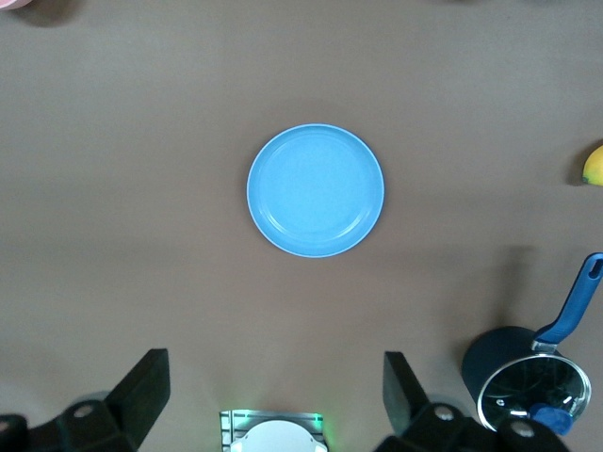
Is the gap between the fingertips and the blue plate at (315, 184) smaller than 80 cm? Write 1 for yes and 0 for no.

1

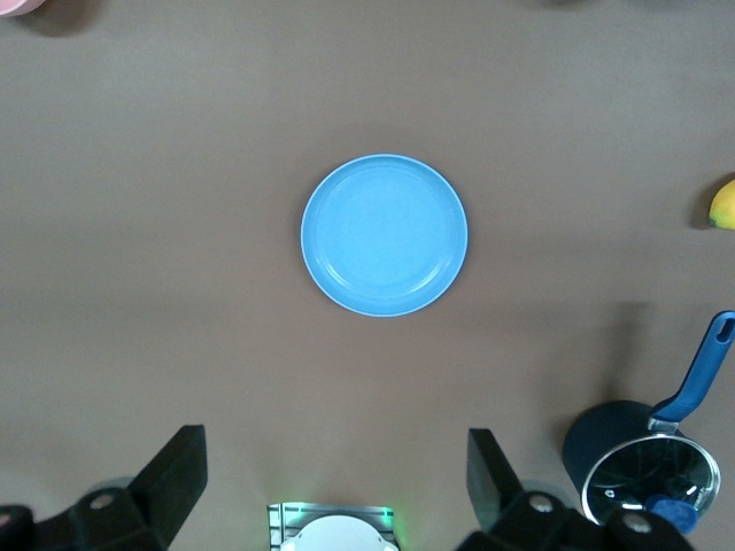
Is the gap between the fingertips and the blue plate at (384, 226) smaller than 19 cm? Write 1 for yes and 0 for no.

0

